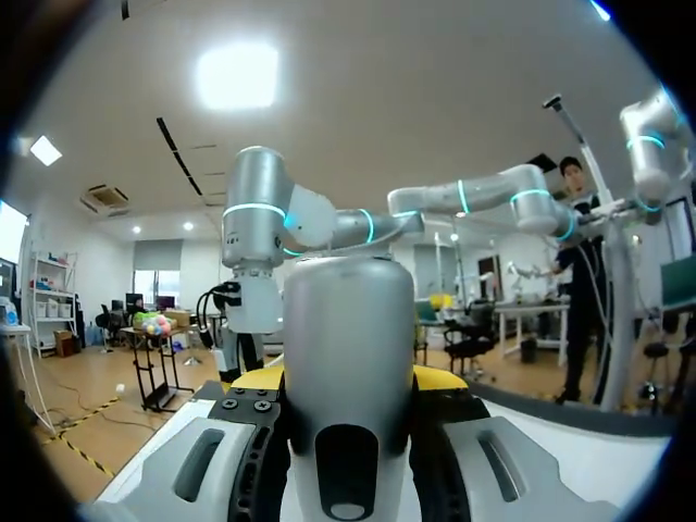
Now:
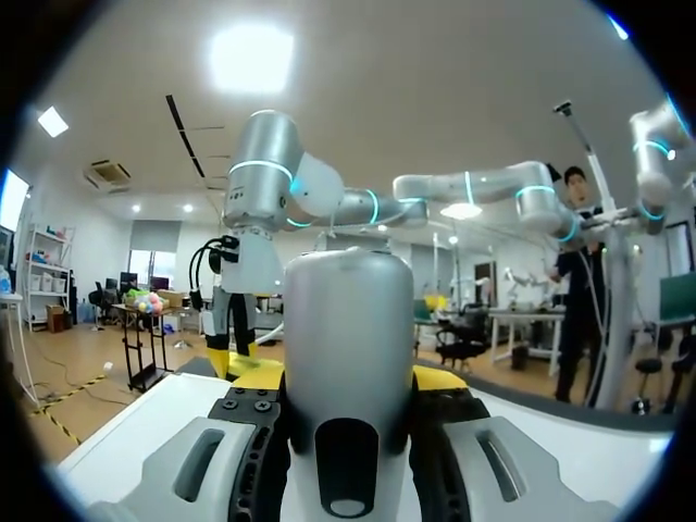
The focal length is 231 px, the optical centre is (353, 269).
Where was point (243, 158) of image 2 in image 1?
[235, 200]
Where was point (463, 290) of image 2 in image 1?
[468, 287]
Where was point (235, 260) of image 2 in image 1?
[238, 303]
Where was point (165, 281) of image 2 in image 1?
[171, 299]
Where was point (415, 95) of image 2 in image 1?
[404, 97]
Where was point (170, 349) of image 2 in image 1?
[180, 367]
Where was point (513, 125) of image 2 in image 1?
[505, 119]
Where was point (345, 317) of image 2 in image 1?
moved
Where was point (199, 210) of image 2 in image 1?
[199, 227]
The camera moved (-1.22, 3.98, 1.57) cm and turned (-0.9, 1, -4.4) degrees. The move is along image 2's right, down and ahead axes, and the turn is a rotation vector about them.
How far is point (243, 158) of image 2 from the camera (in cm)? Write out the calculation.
Same point in image 1: (235, 200)
Lens distortion: too large to triangulate
Depth ≈ 26.3 cm
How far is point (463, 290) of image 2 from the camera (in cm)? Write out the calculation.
Same point in image 1: (468, 287)
Lens distortion: too large to triangulate
Depth ≈ 478.7 cm
